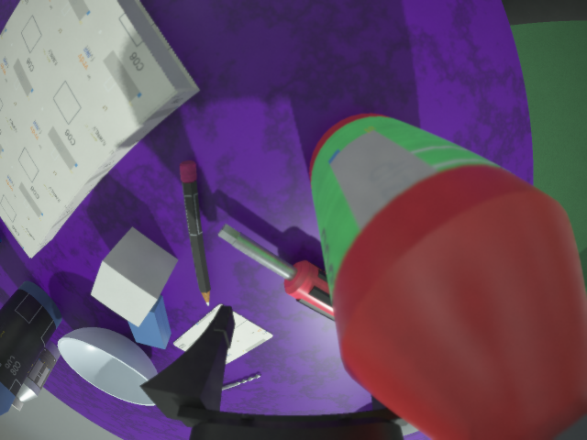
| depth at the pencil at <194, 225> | 15.0 centimeters |
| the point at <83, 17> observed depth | 7.2 centimeters |
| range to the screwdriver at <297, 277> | 15.5 centimeters |
